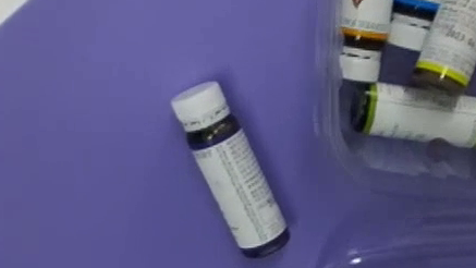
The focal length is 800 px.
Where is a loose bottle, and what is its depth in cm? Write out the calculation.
Position in the image: (235, 178)
Edges: (190, 88), (270, 248)
Span in the image = sqrt((270 - 190)^2 + (248 - 88)^2) = 179 px
Actual span: about 7.7 cm
Distance = focal length * actual span / span in the image = 800 * 7.7 / 179 = 34.4 cm
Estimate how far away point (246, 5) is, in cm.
34.5
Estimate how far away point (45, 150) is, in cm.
33.8
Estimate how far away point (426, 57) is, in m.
0.335
